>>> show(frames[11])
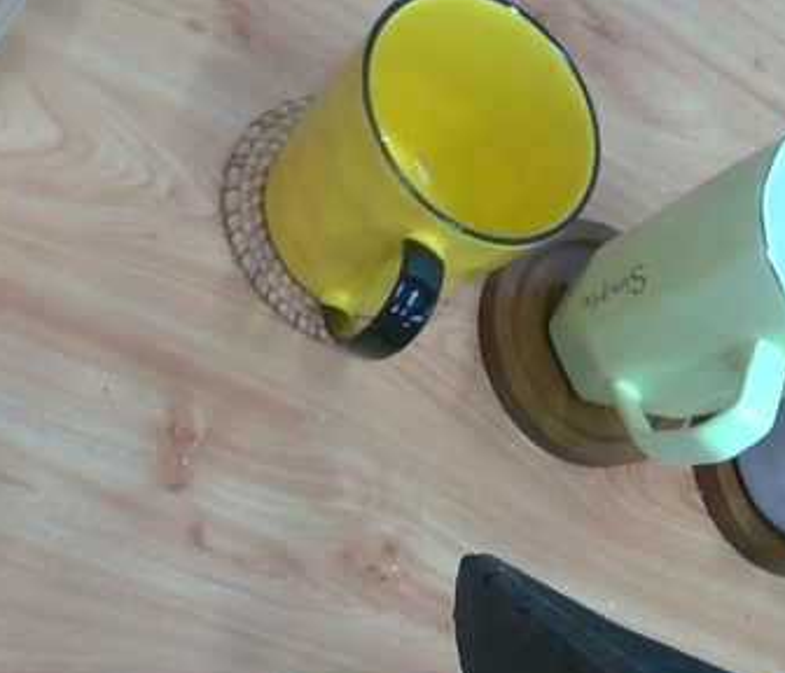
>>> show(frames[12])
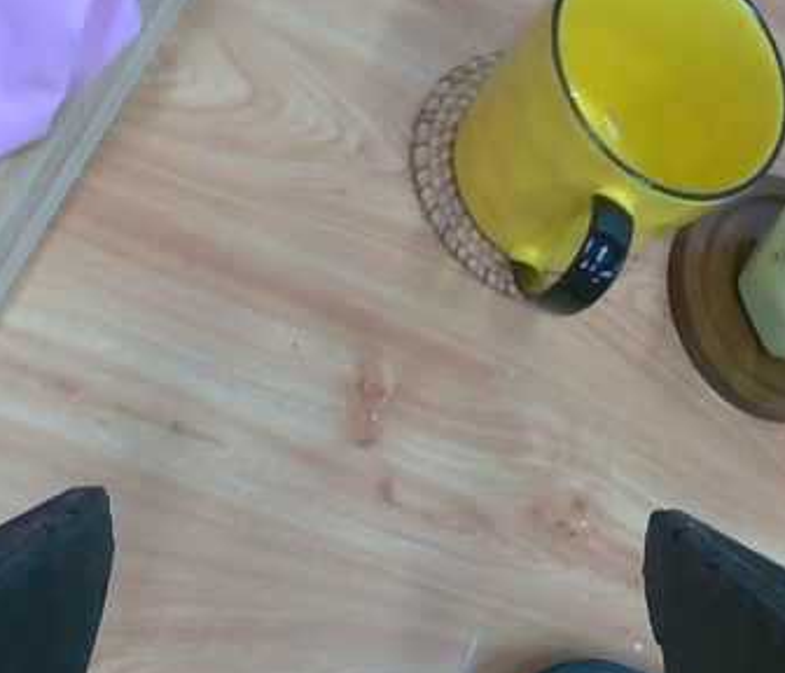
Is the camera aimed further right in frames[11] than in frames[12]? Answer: Yes
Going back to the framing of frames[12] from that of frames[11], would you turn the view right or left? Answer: Left
